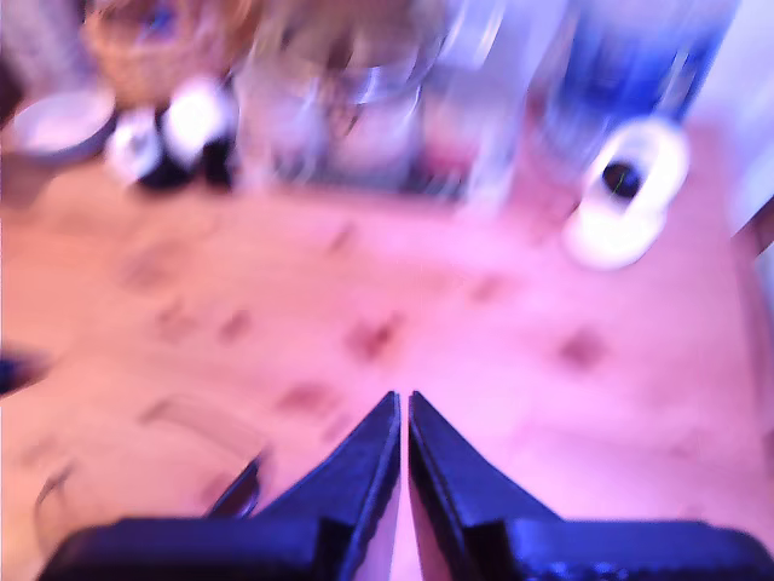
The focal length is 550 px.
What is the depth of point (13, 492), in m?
0.438
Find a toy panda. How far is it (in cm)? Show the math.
Position in the image: (160, 148)
Opposite edges: (114, 134), (235, 134)
Apparent size = 235 − 114 = 121 px
True size ≈ 13.8 cm
Depth = focal length × true size ÷ apparent size = 550 × 13.8 ÷ 121 = 62.7 cm
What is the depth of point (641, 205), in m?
0.507
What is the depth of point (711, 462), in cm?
43.9
